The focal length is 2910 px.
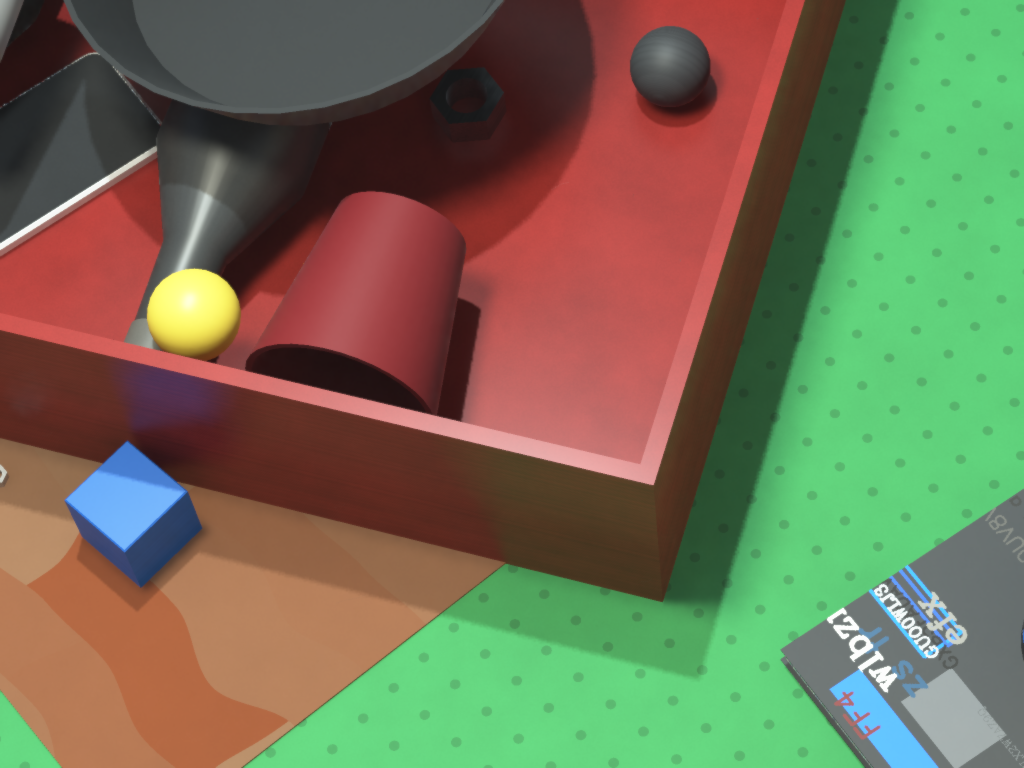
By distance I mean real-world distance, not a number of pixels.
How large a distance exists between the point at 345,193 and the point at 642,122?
15.1 centimetres

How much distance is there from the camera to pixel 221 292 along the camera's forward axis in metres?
1.322

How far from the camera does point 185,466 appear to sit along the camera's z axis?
1.353 m

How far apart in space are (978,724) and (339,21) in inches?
17.50

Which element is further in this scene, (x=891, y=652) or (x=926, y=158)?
(x=926, y=158)

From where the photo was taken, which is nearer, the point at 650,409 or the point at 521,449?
the point at 521,449

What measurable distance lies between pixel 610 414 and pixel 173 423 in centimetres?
20.7

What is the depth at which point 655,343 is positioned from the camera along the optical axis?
4.545ft

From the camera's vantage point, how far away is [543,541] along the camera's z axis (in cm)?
130.5

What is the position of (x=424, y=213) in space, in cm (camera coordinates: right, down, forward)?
(-4.0, -7.9, 134.2)

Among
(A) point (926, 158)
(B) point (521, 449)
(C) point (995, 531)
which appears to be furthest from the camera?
(A) point (926, 158)

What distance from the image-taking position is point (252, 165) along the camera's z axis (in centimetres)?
137.5

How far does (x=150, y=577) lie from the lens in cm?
134.7

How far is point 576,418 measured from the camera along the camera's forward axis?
1370 mm

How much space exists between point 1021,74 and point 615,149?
205mm

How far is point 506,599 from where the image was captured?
1.331 m

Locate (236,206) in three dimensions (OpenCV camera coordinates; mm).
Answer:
(-130, -84, 1375)
